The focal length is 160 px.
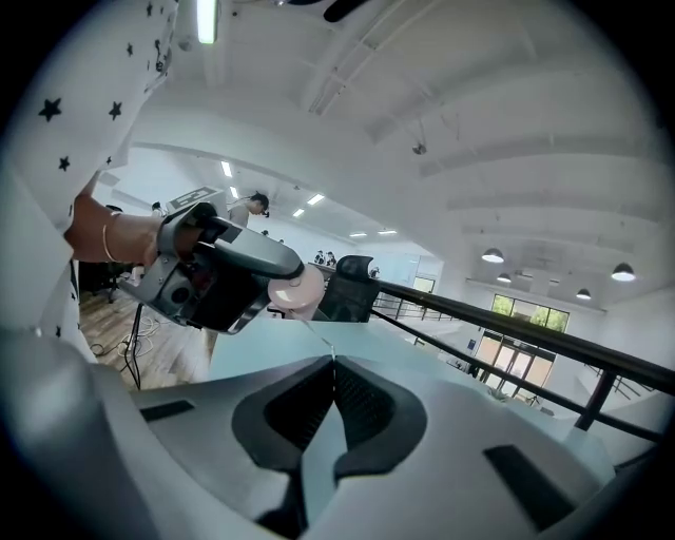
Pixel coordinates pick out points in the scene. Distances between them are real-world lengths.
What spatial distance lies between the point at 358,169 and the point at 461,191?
2.69m

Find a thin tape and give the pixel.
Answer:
[312,330]

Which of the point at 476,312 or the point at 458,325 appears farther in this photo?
the point at 458,325

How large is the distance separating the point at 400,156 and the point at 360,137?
0.94 meters

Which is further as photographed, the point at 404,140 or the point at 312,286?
the point at 404,140

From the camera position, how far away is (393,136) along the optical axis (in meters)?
2.18

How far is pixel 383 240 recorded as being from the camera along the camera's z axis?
5.79 metres

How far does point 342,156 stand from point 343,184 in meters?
0.47

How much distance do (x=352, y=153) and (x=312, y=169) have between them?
0.81 metres

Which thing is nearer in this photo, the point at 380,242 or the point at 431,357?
the point at 431,357

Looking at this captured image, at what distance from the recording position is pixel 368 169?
8.321 feet

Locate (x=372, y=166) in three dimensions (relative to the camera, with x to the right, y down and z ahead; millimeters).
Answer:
(644, -1981, 2552)

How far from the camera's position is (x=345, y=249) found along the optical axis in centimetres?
608.4

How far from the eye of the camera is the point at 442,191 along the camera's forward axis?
3.31m

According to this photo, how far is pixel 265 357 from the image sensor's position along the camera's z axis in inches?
14.55

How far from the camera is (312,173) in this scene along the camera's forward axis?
2163 millimetres

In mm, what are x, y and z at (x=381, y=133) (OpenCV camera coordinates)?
(763, -2464, 2194)

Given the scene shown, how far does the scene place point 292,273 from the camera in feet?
0.41
